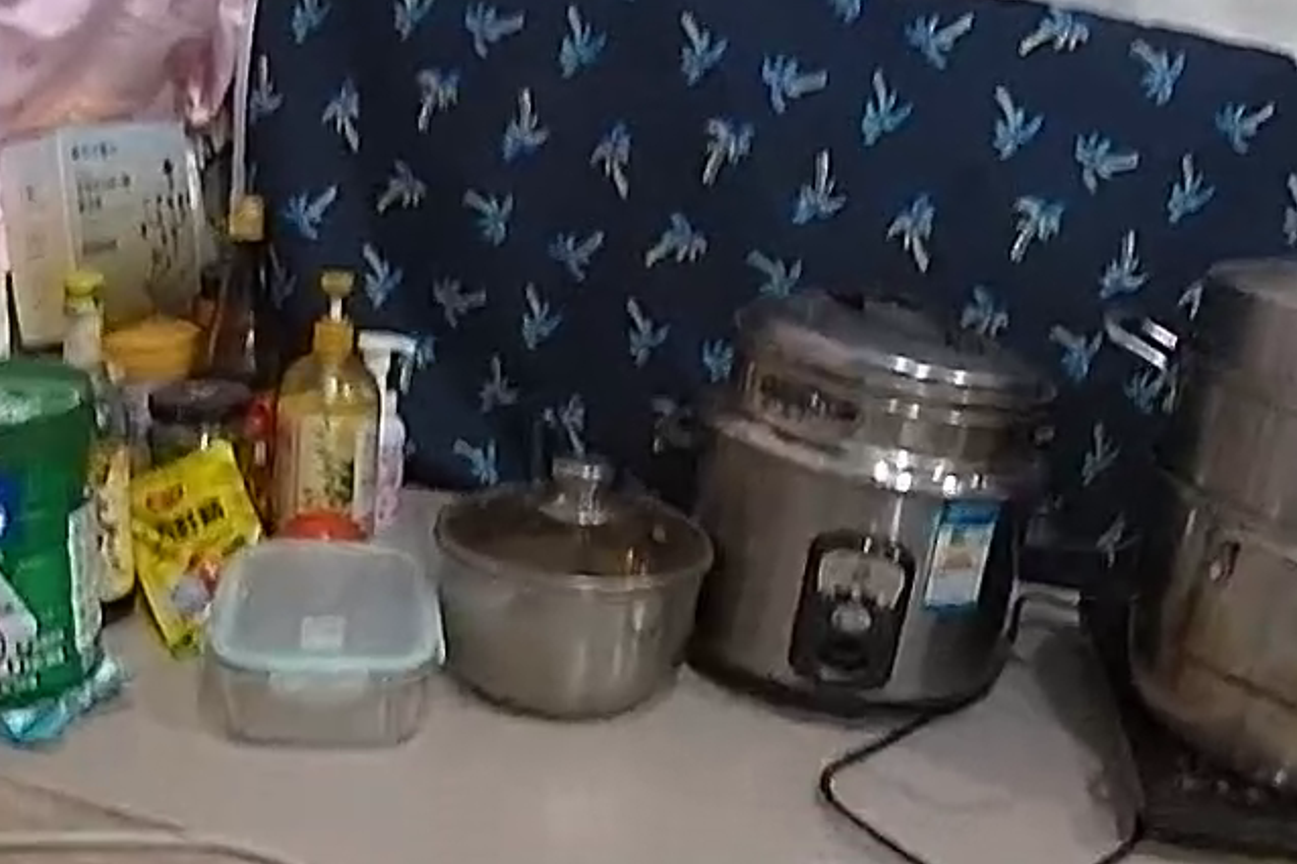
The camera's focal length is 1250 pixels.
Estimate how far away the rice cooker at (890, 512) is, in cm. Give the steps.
Physical span: about 22.5 cm
Edge pixels: (701, 471), (1019, 540)
Apparent span = sqrt((1019 - 701)^2 + (540 - 471)^2) = 325 px
Depth = focal length * physical span / apparent span = 1250 * 22.5 / 325 = 86.5 cm
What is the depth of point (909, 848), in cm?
74.3
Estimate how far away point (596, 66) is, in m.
0.980
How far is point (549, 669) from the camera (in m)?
0.802
